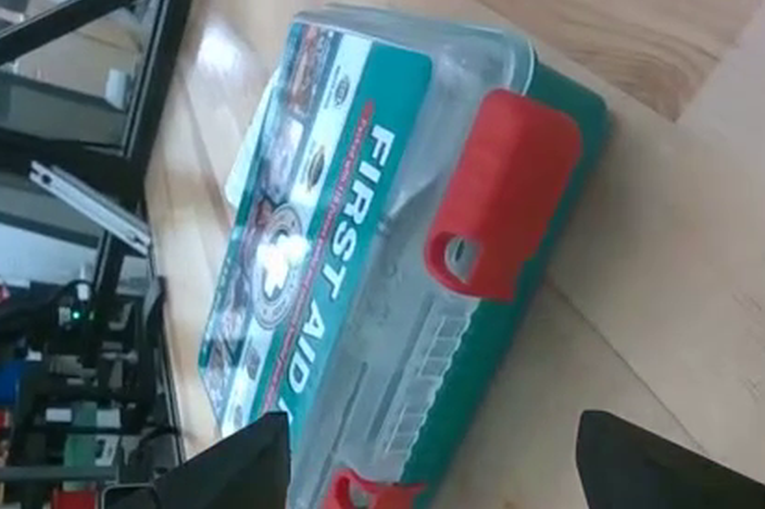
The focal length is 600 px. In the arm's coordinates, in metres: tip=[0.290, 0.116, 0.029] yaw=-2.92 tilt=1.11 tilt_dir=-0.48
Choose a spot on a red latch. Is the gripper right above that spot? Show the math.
Red latch: at (521, 152)
Going straight down, the gripper lands at: (606, 445)
Error right in the image ~ 0.017 m, after correcting for the viewing angle (in raw pixels, the point is left of the landing spot)
Error up in the image ~ 0.052 m
Image right, in the arm's axes = (cos(yaw), sin(yaw)) = (cos(-2.92), sin(-2.92)) = (-0.976, -0.220)
Image up, in the arm's axes = (-sin(yaw), cos(yaw)) = (0.220, -0.976)
Move = error right * image right + error up * image up = 0.017 * (-0.976, -0.220) + 0.052 * (0.220, -0.976) = (-0.005, -0.054) m
New position = tip + move = (0.290, 0.116) + (-0.005, -0.054) = (0.285, 0.062) m
Distance to move = sqrt((-0.005)**2 + (-0.054)**2) = 0.054 m
Lined up (within 0.02 m)? 0.054 >= 0.02, so no
